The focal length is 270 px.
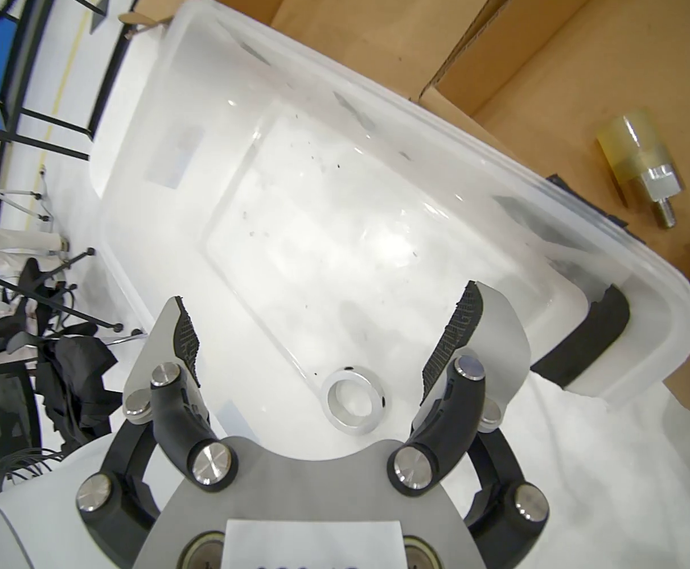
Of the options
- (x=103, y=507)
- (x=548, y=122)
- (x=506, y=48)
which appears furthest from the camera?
(x=548, y=122)

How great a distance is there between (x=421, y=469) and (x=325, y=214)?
0.20 m

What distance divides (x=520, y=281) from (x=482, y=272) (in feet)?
0.07

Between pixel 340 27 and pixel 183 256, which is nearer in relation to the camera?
pixel 340 27

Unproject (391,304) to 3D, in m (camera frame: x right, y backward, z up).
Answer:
(0.030, -0.211, -0.017)

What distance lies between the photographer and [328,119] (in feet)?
0.71

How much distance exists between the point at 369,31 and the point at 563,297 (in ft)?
0.77

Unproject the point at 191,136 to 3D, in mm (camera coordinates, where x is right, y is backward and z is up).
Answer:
(-141, -231, 131)

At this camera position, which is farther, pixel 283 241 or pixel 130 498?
pixel 283 241

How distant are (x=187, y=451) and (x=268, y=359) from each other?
0.21 meters

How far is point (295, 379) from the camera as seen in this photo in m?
0.25

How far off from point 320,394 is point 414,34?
0.29 metres

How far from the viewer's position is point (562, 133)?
165mm

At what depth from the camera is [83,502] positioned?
55 mm

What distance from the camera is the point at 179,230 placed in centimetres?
28.5

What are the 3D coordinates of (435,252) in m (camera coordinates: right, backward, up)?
(0.059, -0.197, 0.021)

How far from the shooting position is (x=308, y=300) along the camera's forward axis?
241 millimetres

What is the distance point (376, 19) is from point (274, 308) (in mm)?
255

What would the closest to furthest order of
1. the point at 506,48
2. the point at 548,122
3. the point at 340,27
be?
the point at 506,48
the point at 548,122
the point at 340,27

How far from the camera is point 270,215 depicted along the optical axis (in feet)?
0.83

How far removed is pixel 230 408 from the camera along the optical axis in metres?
0.29

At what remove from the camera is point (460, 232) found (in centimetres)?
18.9
